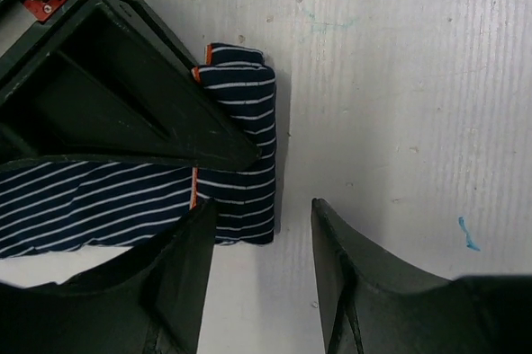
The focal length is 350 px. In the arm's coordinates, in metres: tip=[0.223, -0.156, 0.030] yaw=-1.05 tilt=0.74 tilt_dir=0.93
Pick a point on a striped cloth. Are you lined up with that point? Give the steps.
Striped cloth: pixel (67, 206)
Where the gripper would land if it went straight down: (280, 190)
Offset right in the picture ≈ -0.132 m
Offset up in the picture ≈ -0.022 m
Picture right, in the arm's axes = (cos(yaw), sin(yaw)) = (cos(-1.05), sin(-1.05)) = (0.498, -0.867)
Picture up, in the arm's axes = (-sin(yaw), cos(yaw)) = (0.867, 0.498)
Move = offset right * picture right + offset up * picture up = -0.132 * (0.498, -0.867) + (-0.022) * (0.867, 0.498) = (-0.085, 0.103) m
Target = tip + move = (0.223, -0.156) + (-0.085, 0.103) = (0.138, -0.053) m
Length of the move = sqrt((-0.085)^2 + 0.103^2) = 0.134 m
Lined up (within 0.02 m)? 0.134 >= 0.02, so no
